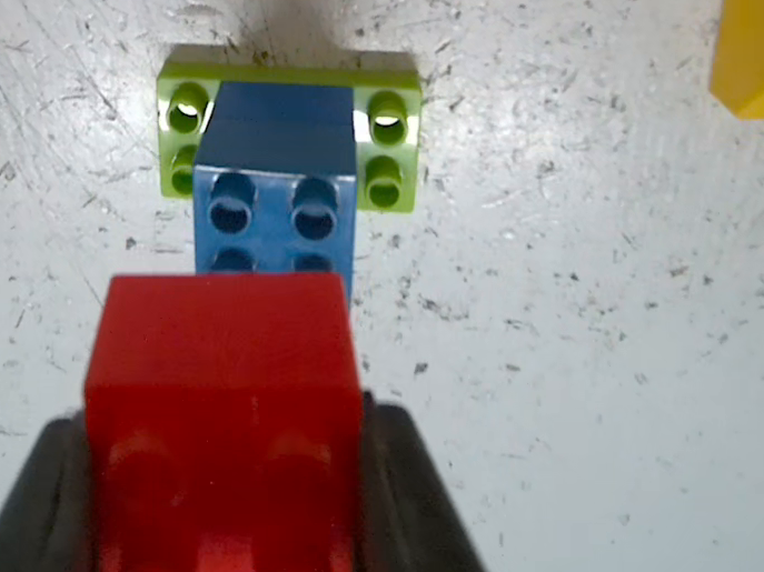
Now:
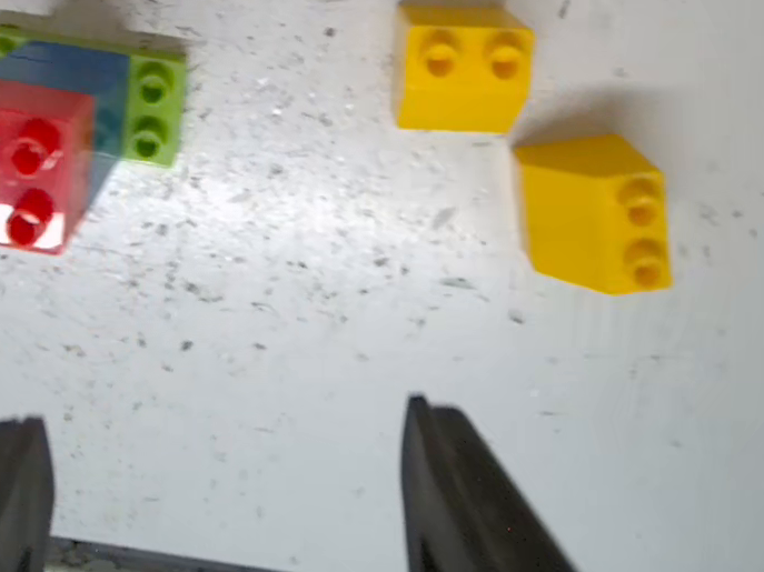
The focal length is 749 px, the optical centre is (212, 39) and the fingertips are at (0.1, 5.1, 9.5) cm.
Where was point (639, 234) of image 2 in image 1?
out of view
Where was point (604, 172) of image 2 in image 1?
out of view
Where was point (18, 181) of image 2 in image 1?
[296, 247]
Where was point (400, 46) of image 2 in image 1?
[735, 8]
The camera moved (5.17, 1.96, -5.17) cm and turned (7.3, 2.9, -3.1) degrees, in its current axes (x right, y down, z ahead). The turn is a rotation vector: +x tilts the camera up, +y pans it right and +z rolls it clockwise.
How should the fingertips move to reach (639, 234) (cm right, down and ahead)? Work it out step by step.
Match in image 1: out of view, so can't triangulate
Depth by eye ≈ 19.9 cm
Right of the camera ≈ 11.3 cm
Down from the camera ≈ 4.8 cm
From the fingertips = (right, down, depth) - fingertips = (11.3, 4.8, 19.9) - (0.1, 5.1, 9.5) = (11.2, -0.3, 10.4) cm
Between the fingers? no
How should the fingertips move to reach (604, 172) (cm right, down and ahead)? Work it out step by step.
Match in image 1: out of view, so can't triangulate
Depth by eye ≈ 20.2 cm
Right of the camera ≈ 10.6 cm
Down from the camera ≈ 3.4 cm
From the fingertips = (right, down, depth) - fingertips = (10.6, 3.4, 20.2) - (0.1, 5.1, 9.5) = (10.5, -1.7, 10.7) cm
Between the fingers? no
